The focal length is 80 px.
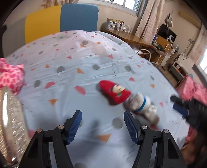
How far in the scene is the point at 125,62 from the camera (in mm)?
333

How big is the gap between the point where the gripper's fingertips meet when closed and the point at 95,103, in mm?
82

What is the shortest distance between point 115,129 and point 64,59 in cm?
31.1

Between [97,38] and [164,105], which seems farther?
[97,38]

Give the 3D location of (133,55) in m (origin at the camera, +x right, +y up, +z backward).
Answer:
(0.208, 0.232, -0.463)

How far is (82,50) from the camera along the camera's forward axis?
319mm

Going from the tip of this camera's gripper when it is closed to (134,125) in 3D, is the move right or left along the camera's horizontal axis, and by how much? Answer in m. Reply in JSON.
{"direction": "right", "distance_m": 0.036}

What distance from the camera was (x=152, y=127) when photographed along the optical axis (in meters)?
0.188

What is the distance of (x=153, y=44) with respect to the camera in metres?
1.070

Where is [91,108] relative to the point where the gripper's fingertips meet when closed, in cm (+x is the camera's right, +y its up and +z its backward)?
(-2.9, -1.1, -6.9)

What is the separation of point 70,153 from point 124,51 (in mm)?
564

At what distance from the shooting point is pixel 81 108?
193 millimetres

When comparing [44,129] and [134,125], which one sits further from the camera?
[44,129]

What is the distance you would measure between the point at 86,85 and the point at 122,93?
0.357 feet

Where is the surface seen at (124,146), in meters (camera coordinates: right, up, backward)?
(0.051, -0.135, -0.148)

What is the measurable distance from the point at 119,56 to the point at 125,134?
1.032ft

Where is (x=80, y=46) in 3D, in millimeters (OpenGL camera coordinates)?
(-108, 211, -328)

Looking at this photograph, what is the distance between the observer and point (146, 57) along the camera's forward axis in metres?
1.424

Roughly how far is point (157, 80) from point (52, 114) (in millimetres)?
463

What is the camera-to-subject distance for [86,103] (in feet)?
0.670

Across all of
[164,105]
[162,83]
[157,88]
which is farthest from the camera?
[162,83]

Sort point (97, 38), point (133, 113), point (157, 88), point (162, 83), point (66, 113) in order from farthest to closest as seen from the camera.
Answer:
point (97, 38) → point (162, 83) → point (157, 88) → point (133, 113) → point (66, 113)

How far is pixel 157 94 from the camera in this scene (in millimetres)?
274

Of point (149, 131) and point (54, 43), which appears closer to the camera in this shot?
point (149, 131)

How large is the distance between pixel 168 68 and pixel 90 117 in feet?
9.018

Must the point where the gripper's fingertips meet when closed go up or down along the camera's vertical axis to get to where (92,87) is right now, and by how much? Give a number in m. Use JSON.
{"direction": "up", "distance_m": 0.044}

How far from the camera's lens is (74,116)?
9.4cm
